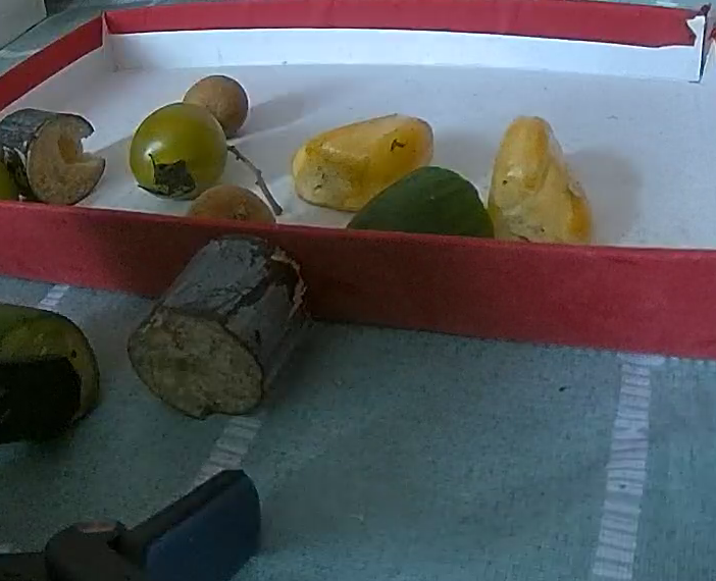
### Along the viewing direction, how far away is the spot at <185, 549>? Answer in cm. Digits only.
10.8

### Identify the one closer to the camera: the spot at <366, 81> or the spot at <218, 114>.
spot at <218, 114>

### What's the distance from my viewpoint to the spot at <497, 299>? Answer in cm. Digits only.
18.7

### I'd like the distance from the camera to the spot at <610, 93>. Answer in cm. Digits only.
30.7

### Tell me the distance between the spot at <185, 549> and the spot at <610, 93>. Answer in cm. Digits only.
27.0

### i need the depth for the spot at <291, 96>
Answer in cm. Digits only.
33.8

